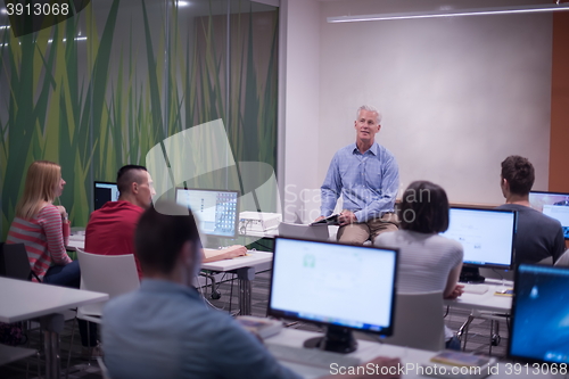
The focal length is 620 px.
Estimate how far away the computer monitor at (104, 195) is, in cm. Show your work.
Opposite edges: (96, 181), (96, 209)
Physical size ~ 26.4 cm
Size in the image = 209 - 181 = 28 px
Distance from the camera = focal length * physical size / size in the image = 620 * 26.4 / 28 = 584.6 cm
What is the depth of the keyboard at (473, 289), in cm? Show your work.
Opposite edges: (458, 283), (488, 289)
Physical size ~ 17.0 cm
Size in the image = sqrt((488 - 458)**2 + (289 - 283)**2) = 31 px
Distance from the camera = focal length * physical size / size in the image = 620 * 17.0 / 31 = 340.0 cm
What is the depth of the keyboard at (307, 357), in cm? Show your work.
Opposite edges: (269, 351), (360, 363)
Physical size ~ 33.9 cm
Size in the image = sqrt((360 - 269)**2 + (363 - 351)**2) = 92 px
Distance from the camera = focal length * physical size / size in the image = 620 * 33.9 / 92 = 228.5 cm
